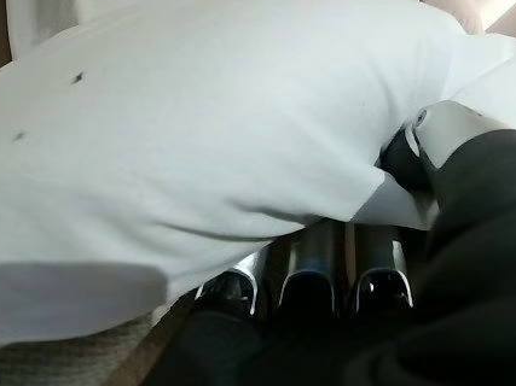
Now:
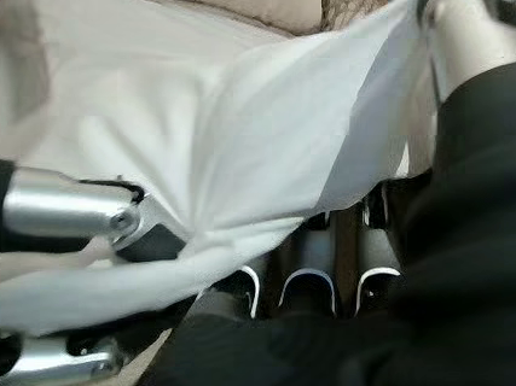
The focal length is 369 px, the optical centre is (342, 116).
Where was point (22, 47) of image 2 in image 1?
out of view
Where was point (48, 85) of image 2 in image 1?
out of view
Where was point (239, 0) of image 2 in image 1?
out of view
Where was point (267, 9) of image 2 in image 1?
out of view
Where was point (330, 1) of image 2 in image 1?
out of view
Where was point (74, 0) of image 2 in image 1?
out of view
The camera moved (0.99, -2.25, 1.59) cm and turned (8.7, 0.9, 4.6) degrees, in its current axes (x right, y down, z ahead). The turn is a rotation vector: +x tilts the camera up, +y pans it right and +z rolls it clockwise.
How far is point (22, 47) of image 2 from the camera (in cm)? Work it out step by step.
Same point in image 1: out of view, so can't triangulate
Depth ≈ 48.9 cm
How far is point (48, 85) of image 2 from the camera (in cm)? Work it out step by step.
Same point in image 1: out of view, so can't triangulate
Depth ≈ 41.6 cm
